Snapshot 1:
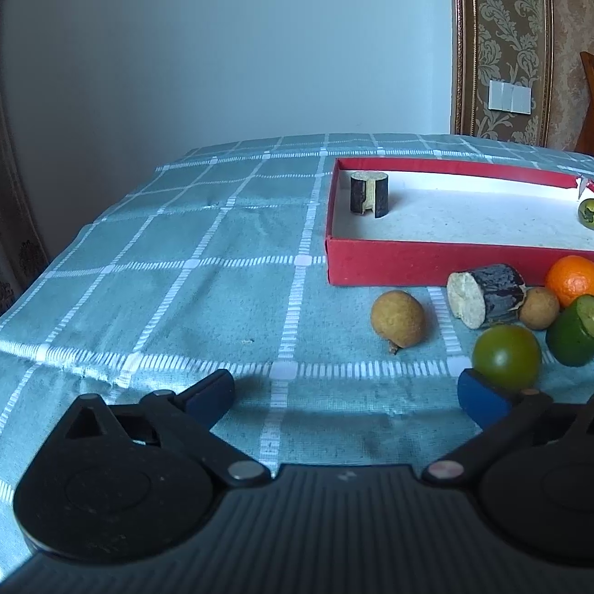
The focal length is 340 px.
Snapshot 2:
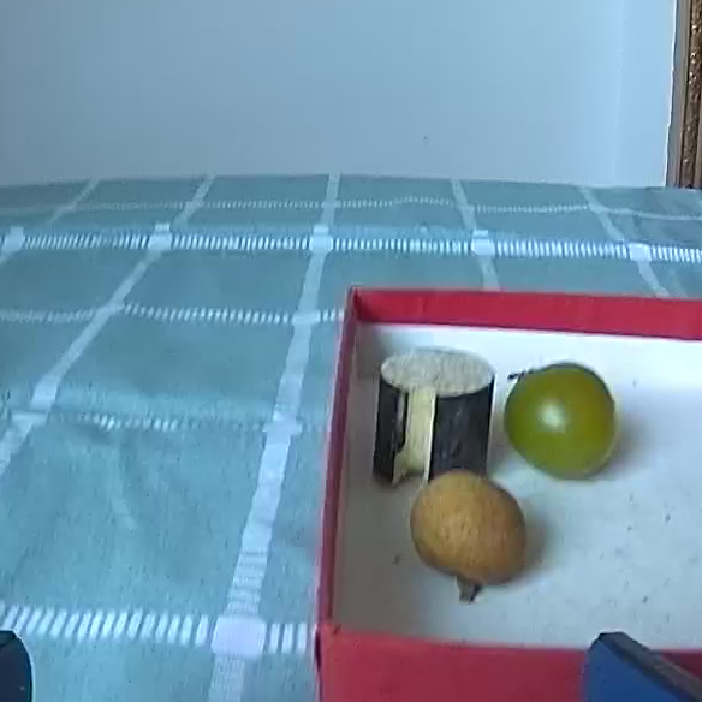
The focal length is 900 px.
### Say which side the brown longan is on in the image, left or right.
Right

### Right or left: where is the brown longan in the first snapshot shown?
Right

